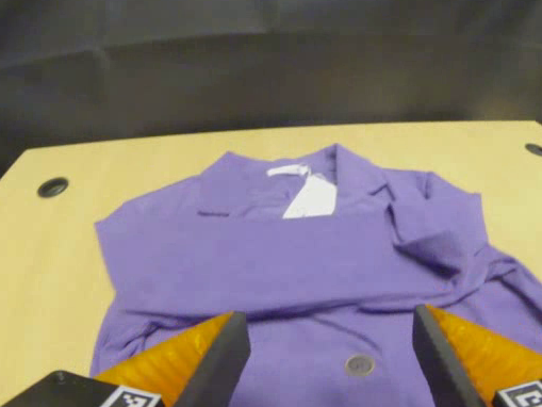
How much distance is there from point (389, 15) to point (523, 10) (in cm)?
31.9

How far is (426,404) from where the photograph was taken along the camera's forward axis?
0.194 metres

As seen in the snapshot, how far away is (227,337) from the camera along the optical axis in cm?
12.5

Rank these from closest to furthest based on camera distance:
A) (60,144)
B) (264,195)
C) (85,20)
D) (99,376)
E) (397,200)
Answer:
(99,376) < (397,200) < (264,195) < (85,20) < (60,144)

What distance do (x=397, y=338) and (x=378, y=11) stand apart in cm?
57.2

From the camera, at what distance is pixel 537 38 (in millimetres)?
485

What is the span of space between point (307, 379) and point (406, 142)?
480mm

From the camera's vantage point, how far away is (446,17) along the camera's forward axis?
0.485m

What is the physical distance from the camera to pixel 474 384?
2.98 inches

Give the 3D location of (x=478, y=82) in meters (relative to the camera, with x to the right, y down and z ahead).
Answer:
(0.428, -0.283, 0.571)

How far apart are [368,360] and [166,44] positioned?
0.603 meters

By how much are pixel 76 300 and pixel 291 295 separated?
226 mm

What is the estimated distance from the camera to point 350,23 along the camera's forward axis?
50.6 centimetres

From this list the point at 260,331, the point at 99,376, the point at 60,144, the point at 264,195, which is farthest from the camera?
the point at 60,144

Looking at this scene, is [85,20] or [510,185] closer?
[510,185]

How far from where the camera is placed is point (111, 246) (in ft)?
1.123

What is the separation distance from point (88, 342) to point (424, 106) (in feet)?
2.312

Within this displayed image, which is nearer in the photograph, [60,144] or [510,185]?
[510,185]

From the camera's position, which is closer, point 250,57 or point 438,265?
point 438,265

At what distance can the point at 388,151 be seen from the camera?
0.529 meters

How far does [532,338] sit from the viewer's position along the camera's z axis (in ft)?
0.706

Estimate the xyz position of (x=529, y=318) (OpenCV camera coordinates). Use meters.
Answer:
(0.230, 0.131, 0.232)

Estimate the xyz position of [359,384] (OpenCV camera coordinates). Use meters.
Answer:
(0.059, 0.157, 0.219)
